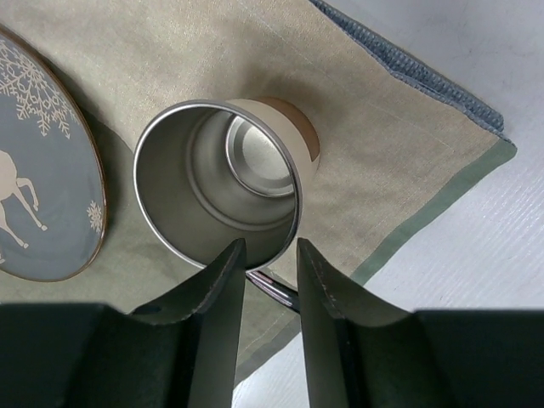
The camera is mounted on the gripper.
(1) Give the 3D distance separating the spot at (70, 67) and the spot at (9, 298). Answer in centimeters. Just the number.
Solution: 27.4
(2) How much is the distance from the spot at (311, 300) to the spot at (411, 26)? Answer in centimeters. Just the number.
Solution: 15.1
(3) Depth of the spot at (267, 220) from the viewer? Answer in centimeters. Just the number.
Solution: 18.7
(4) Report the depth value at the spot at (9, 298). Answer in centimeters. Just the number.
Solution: 35.1
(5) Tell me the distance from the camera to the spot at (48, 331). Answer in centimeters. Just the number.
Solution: 3.3
